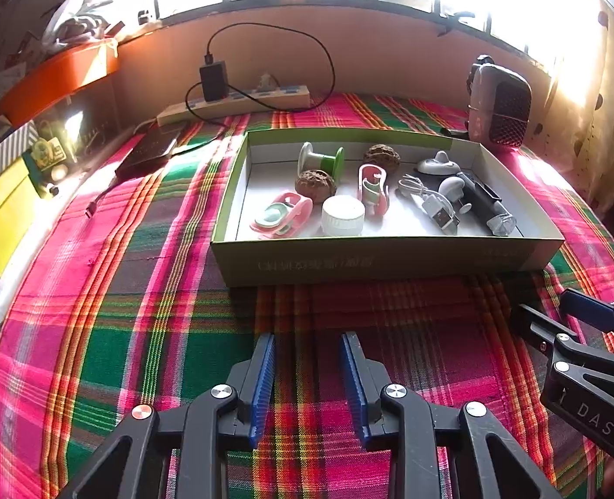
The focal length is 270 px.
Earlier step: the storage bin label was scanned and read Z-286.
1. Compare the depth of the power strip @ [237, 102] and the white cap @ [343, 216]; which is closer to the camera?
The white cap.
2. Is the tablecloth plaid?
Yes, the tablecloth has a plaid pattern.
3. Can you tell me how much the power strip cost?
No, I can't tell what it cost from the picture.
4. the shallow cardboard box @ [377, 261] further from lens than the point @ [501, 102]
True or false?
False.
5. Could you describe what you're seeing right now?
I see a shallow open box of small items on a colorful cloth, with a power strip behind it and black gripper jaws in the foreground.
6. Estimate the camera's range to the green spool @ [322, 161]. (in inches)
7.8 inches.
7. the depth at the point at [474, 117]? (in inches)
11.3 inches.
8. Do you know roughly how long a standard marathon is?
About 42.2 kilometers
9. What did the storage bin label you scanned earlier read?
Z-286
